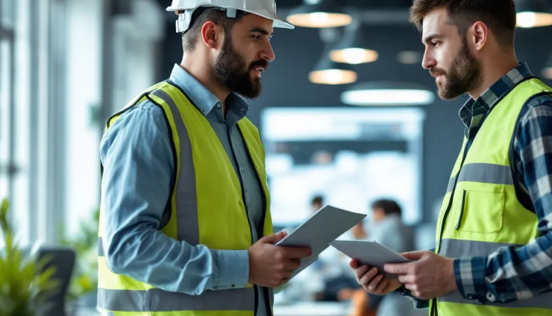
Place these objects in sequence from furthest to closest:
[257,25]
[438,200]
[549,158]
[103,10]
1. [438,200]
2. [103,10]
3. [257,25]
4. [549,158]

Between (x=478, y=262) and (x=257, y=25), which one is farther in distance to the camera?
(x=257, y=25)

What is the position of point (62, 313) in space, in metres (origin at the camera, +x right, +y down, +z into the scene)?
(-0.99, 0.72, 4.80)

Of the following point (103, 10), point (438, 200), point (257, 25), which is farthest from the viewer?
point (438, 200)

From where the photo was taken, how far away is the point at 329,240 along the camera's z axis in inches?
89.2

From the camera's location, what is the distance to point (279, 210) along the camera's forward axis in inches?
526

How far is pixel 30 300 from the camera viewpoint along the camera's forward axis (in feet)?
5.15

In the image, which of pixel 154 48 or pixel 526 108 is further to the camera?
pixel 154 48

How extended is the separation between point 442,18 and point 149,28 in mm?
10393

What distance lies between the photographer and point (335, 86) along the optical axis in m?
13.8

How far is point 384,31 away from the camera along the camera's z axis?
13911 millimetres

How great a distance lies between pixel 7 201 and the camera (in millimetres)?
1379

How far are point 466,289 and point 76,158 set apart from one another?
8278 mm

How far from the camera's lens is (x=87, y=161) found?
33.4 feet

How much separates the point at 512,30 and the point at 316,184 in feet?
35.7

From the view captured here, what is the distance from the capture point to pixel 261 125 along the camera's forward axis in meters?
13.7

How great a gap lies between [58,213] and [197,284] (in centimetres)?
800

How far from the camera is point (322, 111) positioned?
44.7ft

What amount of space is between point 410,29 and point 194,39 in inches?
450

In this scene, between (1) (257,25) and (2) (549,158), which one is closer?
(2) (549,158)

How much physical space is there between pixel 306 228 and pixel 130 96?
11.2 metres

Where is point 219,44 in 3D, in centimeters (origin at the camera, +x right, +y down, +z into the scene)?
(-15, -30, 267)

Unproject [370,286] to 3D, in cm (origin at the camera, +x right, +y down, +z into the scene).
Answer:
(23, 31, 248)
